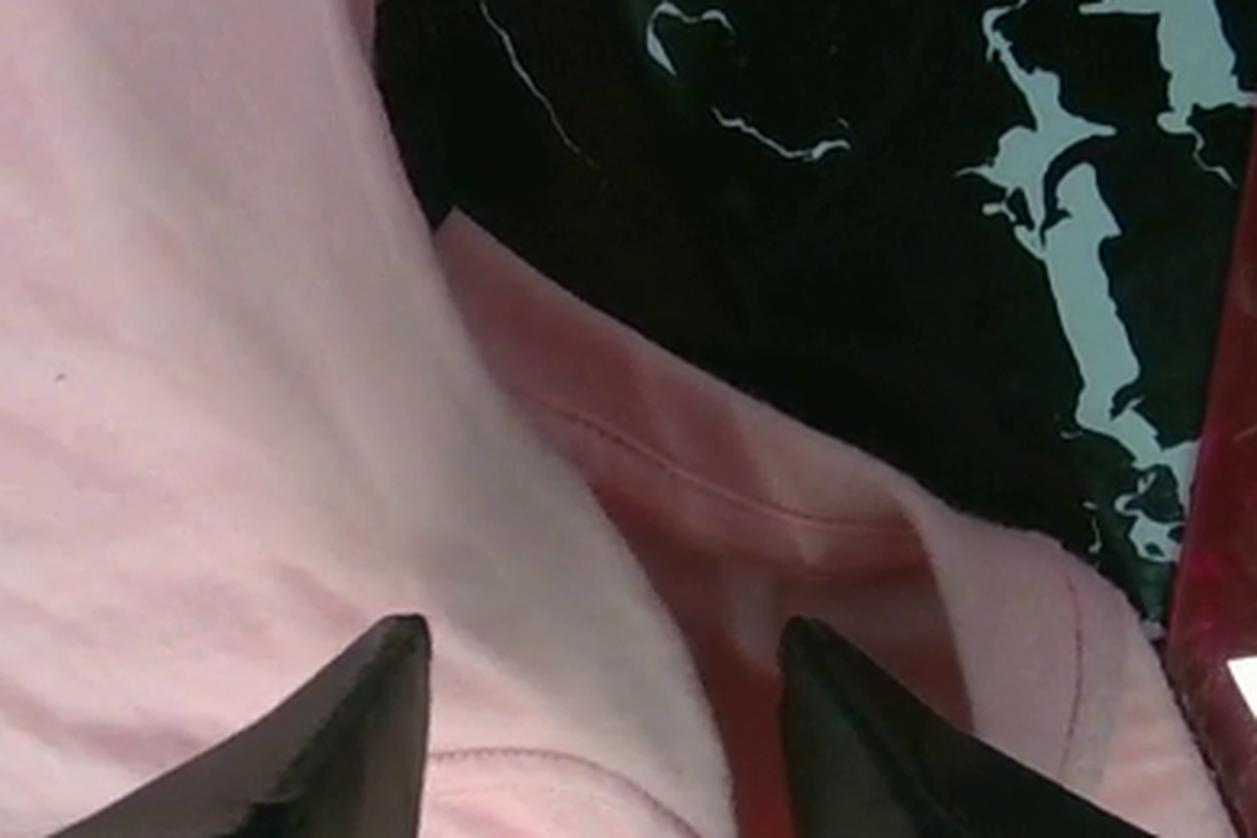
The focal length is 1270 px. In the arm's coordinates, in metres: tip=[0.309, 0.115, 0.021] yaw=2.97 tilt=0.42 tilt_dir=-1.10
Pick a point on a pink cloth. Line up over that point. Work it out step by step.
Pink cloth: at (30, 362)
Where the gripper would land: (599, 648)
Offset right in the picture ≈ -0.072 m
Offset up in the picture ≈ 0.028 m
Picture right, in the arm's axes = (cos(yaw), sin(yaw)) = (cos(2.97), sin(2.97)) = (-0.985, 0.171)
Picture up, in the arm's axes = (-sin(yaw), cos(yaw)) = (-0.171, -0.985)
Move = offset right × picture right + offset up × picture up = -0.072 × (-0.985, 0.171) + 0.028 × (-0.171, -0.985) = (0.066, -0.040) m
New position = tip + move = (0.309, 0.115) + (0.066, -0.040) = (0.375, 0.075) m
Distance to move = √(0.066² + (-0.040)²) = 0.077 m
Lined up before moving (within 0.02 m)? 0.077 ≥ 0.02, so no
